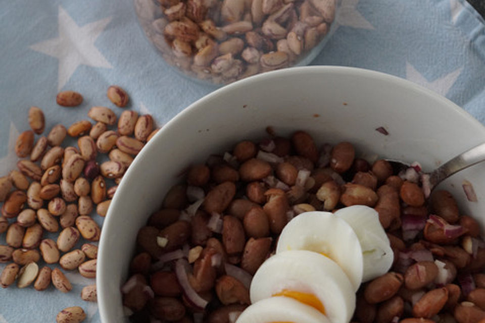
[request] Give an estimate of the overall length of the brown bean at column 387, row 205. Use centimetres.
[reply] 1.9 centimetres.
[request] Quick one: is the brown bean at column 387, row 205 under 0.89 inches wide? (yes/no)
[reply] Yes.
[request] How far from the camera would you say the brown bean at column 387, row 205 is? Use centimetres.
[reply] 43.7 centimetres.
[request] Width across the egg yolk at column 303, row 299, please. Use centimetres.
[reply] 2.2 centimetres.
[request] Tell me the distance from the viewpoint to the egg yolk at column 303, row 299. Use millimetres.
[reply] 405 millimetres.
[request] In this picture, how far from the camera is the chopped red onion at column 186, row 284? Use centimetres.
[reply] 42.5 centimetres.
